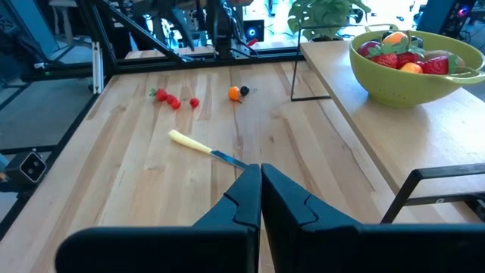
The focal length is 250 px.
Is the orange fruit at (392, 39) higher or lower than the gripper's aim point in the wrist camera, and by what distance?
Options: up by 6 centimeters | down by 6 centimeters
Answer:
up by 6 centimeters
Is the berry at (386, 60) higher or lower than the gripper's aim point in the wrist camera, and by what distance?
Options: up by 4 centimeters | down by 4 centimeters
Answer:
up by 4 centimeters
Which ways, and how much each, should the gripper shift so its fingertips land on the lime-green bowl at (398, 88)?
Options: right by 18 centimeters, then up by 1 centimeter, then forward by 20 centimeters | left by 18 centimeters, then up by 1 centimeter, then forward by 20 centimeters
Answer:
right by 18 centimeters, then up by 1 centimeter, then forward by 20 centimeters
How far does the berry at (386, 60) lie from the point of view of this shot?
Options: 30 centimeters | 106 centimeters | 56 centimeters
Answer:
30 centimeters
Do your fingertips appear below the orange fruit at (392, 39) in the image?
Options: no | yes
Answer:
yes
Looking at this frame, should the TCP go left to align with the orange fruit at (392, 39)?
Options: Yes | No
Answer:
No
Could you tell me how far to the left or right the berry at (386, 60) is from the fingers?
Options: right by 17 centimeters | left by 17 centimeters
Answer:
right by 17 centimeters
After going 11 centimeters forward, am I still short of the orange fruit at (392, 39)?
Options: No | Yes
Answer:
Yes
